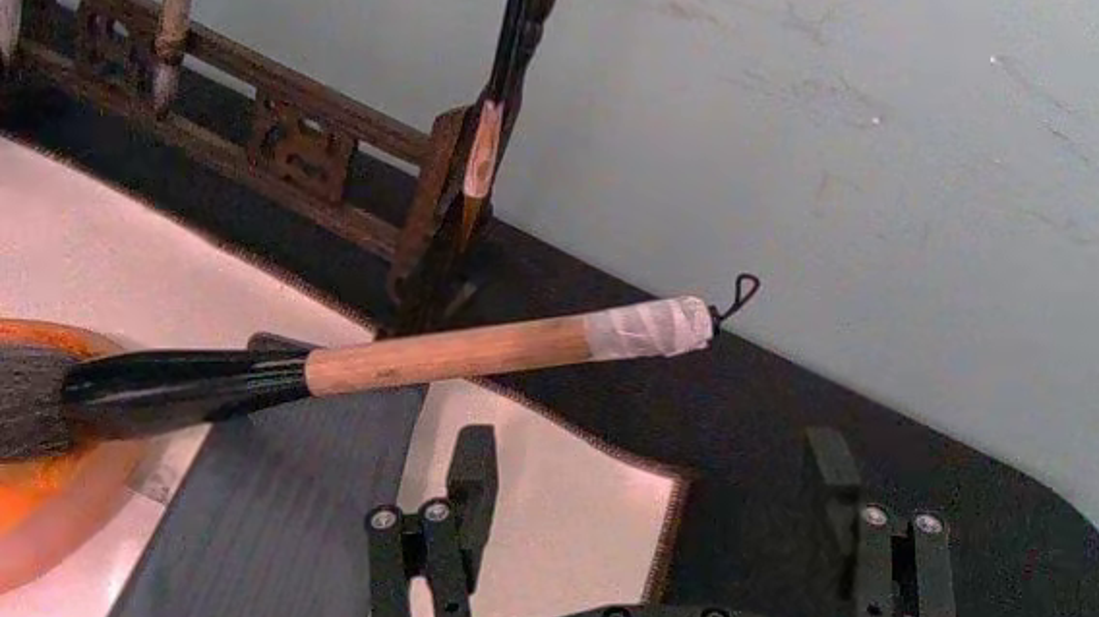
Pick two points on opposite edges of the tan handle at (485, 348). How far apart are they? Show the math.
Real size ≈ 11.5 cm
Endpoints: (307, 369), (710, 322)
Size in pixels = √((710 - 307)² + (369 - 322)²) = 406 px
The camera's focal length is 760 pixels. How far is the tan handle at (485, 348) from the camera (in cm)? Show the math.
Distance = focal length × real size / size in pixels = 760 × 11.5 / 406 = 21.5 cm
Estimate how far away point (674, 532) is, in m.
0.315
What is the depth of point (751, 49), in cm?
42.2
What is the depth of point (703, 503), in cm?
34.2
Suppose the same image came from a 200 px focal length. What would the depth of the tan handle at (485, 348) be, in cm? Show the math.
Distance = focal length × real size / size in pixels = 200 × 11.5 / 406 = 5.7 cm
